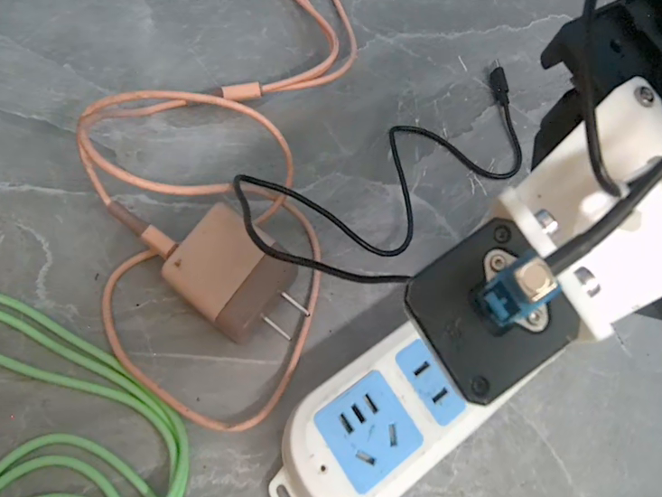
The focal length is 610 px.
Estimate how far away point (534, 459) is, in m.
0.28
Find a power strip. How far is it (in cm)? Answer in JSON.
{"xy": [385, 416], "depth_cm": 24.6}
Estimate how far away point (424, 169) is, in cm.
34.5
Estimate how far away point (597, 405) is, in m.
0.30
